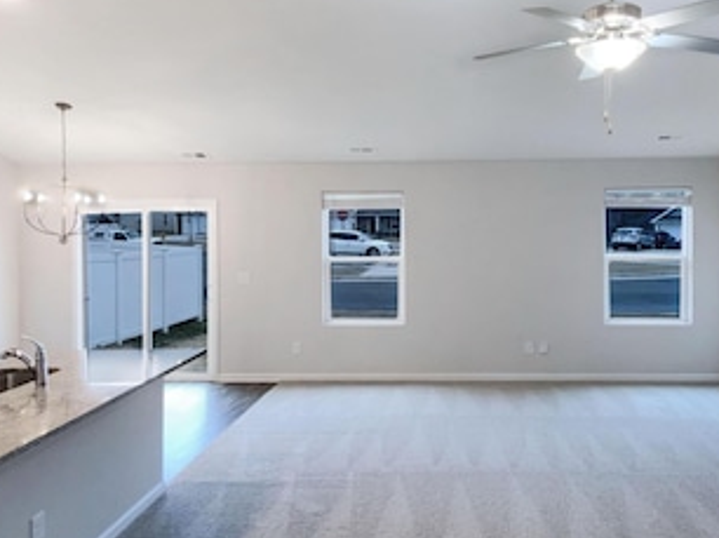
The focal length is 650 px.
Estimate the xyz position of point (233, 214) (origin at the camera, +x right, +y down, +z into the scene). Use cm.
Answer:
(-131, -58, 716)

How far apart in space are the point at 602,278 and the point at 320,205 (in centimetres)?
307

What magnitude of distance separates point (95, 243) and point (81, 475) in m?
5.20

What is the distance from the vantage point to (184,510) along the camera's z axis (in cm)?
367

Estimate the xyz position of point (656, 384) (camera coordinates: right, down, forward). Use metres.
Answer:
(3.07, 1.18, 6.46)

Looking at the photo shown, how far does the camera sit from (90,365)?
382 centimetres

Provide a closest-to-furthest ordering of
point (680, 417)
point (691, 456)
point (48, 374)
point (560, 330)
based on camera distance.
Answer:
1. point (48, 374)
2. point (691, 456)
3. point (680, 417)
4. point (560, 330)

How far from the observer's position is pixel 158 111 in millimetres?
5654

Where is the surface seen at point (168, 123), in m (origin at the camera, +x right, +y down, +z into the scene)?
(-1.65, -1.29, 5.93)

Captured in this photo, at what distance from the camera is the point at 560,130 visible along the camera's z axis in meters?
5.80

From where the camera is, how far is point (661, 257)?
260 inches

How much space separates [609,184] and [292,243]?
3398 millimetres

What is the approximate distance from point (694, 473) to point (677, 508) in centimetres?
63

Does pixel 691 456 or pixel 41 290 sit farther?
pixel 41 290

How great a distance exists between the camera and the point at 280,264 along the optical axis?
23.3 feet

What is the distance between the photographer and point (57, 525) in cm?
288

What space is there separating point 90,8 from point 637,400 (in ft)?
17.3

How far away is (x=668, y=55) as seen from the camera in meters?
4.36

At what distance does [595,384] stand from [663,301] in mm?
1998

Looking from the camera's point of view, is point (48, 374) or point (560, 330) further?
point (560, 330)

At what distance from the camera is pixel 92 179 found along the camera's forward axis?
24.1 feet

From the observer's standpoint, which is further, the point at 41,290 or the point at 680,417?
the point at 41,290

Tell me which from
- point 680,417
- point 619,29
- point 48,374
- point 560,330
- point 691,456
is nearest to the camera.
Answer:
point 619,29
